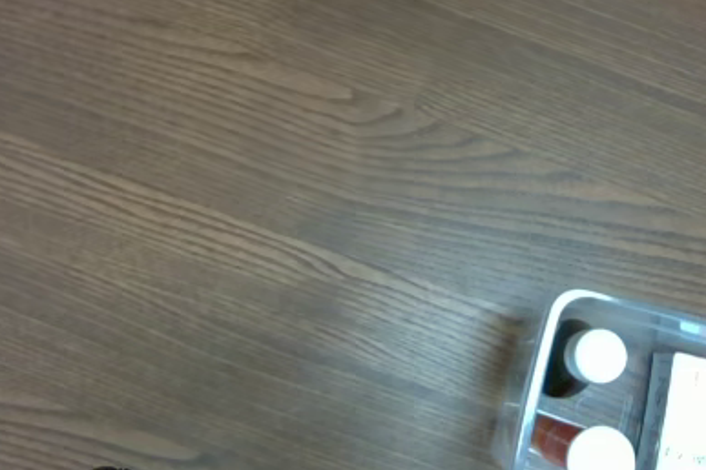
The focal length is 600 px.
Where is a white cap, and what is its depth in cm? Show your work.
Location: (602, 461)
Edge pixels: (566, 462), (633, 462)
Apparent span = 633 - 566 = 67 px
Physical span ≈ 3.4 cm
Distance from the camera = focal length · physical span / apparent span = 600 · 3.4 / 67 = 30.4 cm
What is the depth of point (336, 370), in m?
0.42
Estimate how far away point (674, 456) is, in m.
0.40
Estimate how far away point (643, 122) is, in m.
0.47
